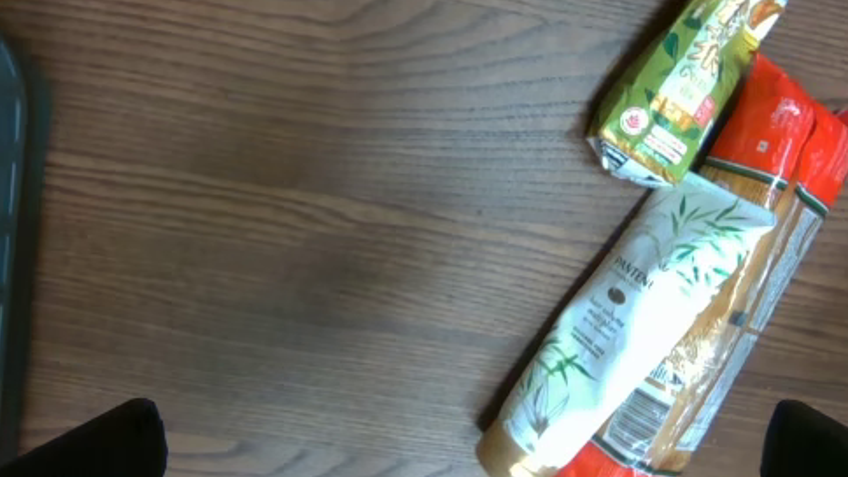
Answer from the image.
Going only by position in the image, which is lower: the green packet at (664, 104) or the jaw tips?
the jaw tips

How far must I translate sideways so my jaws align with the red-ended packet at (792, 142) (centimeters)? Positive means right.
18.4

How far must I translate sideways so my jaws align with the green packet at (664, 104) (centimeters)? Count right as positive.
11.2

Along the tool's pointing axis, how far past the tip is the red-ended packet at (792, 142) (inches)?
8.9

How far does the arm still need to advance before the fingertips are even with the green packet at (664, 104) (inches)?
9.0

